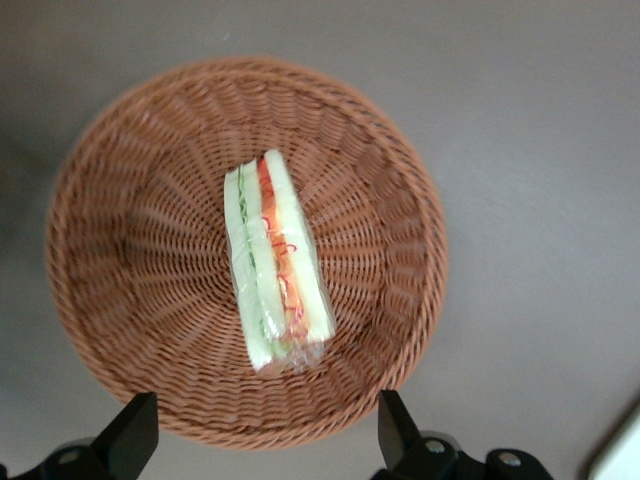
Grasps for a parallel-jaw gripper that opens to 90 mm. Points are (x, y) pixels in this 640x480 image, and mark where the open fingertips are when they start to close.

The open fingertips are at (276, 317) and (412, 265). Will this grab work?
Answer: No

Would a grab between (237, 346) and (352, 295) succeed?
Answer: Yes

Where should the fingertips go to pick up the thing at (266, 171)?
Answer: [[230, 319], [339, 270]]

